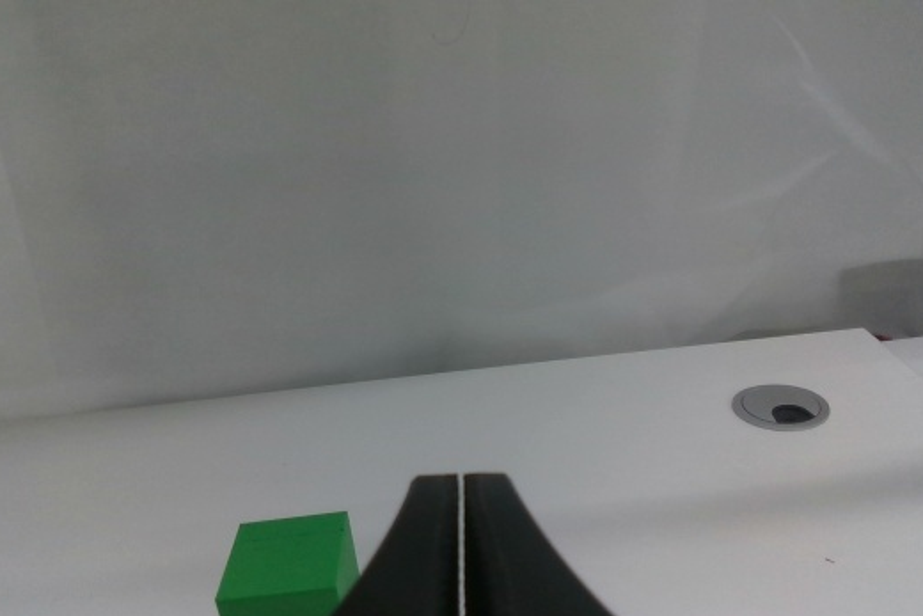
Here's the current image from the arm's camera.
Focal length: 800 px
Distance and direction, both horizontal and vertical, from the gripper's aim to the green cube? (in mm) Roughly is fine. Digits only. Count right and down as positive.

[-64, 135]

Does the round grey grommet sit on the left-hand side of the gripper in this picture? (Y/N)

N.

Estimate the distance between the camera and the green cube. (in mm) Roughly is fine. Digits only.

324

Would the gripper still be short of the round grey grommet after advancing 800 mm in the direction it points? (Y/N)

N.

